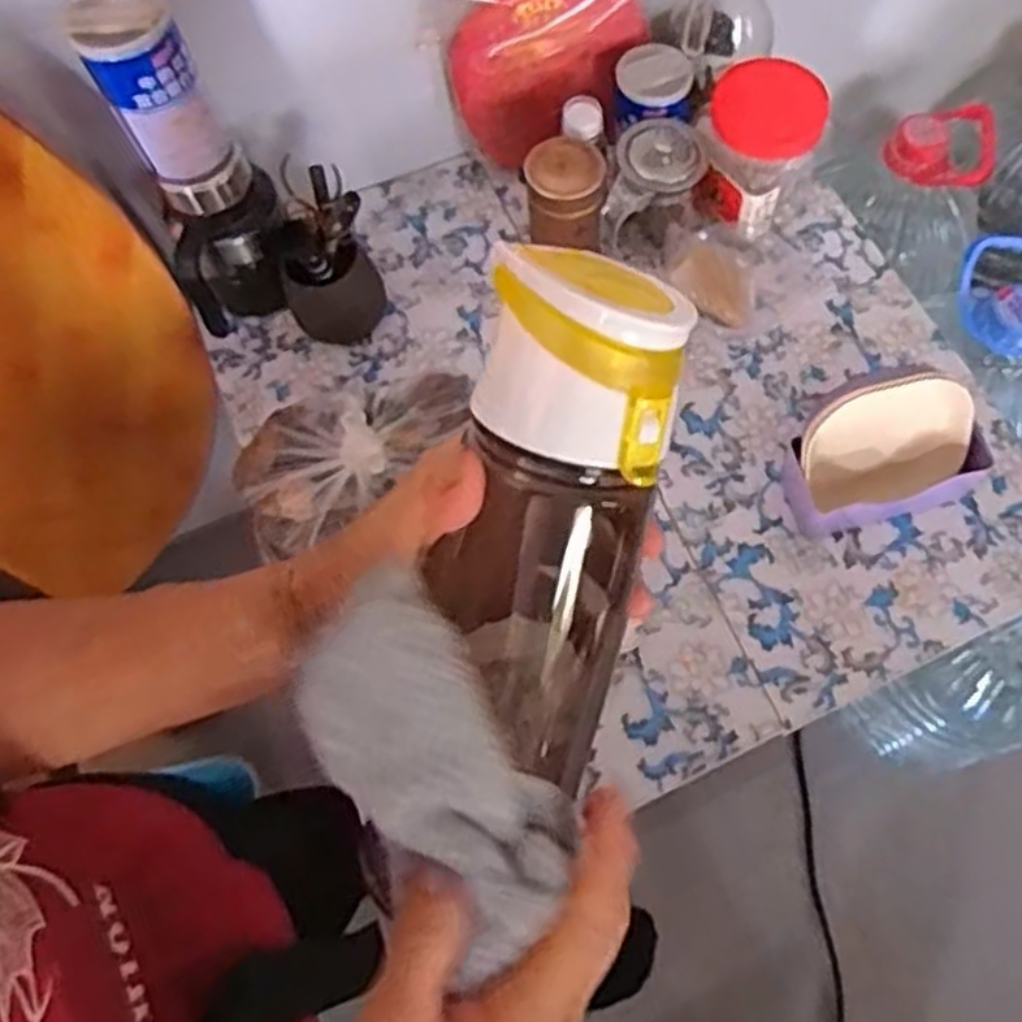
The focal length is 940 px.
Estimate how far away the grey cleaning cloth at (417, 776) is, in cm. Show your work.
Edge pixels: (337, 610), (542, 936)
Real size ≈ 12.3 cm
Size in pixels = √((542 - 337)² + (936 - 610)²) = 385 px
Depth = focal length × real size / size in pixels = 940 × 12.3 / 385 = 30.0 cm
